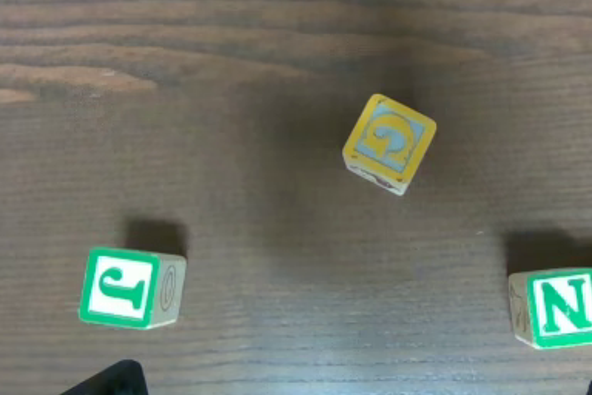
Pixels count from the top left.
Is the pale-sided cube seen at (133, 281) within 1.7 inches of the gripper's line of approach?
No
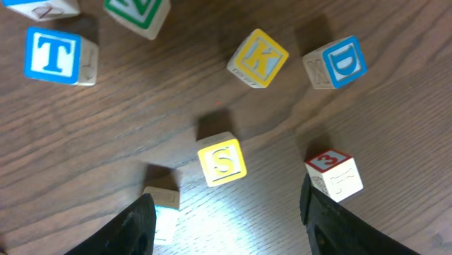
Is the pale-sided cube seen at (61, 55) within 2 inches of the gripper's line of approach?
No
